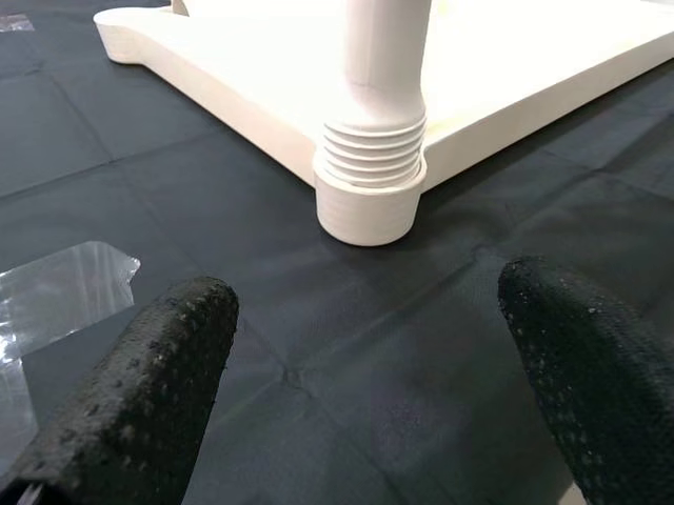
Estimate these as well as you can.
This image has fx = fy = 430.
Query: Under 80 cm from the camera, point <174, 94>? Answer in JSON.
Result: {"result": true}
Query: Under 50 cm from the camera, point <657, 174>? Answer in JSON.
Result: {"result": true}
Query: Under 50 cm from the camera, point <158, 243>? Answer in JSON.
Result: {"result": true}
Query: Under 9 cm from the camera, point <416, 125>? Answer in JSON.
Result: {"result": false}
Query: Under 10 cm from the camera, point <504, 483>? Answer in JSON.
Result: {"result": false}
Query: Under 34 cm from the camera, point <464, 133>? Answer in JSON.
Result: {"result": true}
